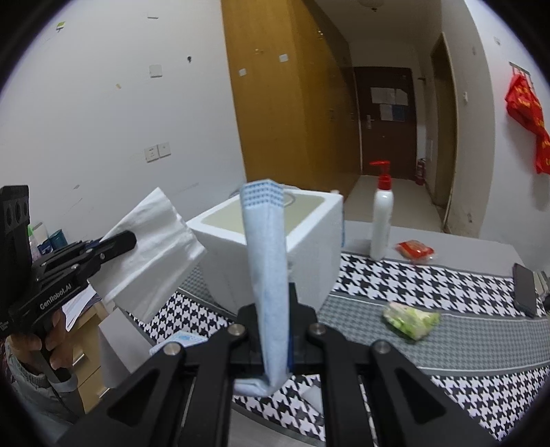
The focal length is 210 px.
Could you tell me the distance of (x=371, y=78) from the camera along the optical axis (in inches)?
102.02

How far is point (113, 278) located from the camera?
0.16 meters

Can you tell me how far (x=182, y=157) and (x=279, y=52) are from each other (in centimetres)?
100.8

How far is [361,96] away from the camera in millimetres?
2867

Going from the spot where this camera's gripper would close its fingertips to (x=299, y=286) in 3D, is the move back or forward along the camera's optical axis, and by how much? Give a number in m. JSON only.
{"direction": "forward", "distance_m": 0.104}

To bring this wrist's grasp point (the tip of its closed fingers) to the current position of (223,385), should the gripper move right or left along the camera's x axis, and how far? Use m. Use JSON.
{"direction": "left", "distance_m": 0.016}

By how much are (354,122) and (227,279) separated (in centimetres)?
334.4

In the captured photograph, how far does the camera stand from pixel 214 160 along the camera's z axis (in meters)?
1.42

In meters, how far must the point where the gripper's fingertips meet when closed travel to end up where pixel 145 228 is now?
0.14

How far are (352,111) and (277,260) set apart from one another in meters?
3.38

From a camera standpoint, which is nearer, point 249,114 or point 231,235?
point 231,235

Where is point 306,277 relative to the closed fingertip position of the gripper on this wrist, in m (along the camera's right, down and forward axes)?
(0.035, 0.014, 0.113)

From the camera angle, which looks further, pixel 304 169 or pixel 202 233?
pixel 304 169

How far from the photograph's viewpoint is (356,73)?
2666mm

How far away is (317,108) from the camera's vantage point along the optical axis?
1.45 metres

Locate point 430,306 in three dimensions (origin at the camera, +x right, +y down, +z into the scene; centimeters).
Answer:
(26.4, 12.3, 27.1)

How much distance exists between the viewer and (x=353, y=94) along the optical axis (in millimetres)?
2658

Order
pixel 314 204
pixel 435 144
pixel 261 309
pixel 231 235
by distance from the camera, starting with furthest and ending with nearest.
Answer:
pixel 435 144
pixel 314 204
pixel 231 235
pixel 261 309

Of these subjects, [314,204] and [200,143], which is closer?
[314,204]

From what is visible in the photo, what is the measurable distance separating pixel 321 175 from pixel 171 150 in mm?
1175

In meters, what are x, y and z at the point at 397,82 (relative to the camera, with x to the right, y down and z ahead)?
(2.046, -2.536, 2.392)

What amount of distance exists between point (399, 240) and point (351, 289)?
209 millimetres

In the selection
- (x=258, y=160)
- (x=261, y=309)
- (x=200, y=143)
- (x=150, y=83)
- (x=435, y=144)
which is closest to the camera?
(x=261, y=309)

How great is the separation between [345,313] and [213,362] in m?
0.29

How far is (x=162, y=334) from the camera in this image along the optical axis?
0.995ft

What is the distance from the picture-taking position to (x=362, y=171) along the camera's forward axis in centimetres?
357.1

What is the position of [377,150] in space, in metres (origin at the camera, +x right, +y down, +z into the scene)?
(1.824, -1.494, 3.220)
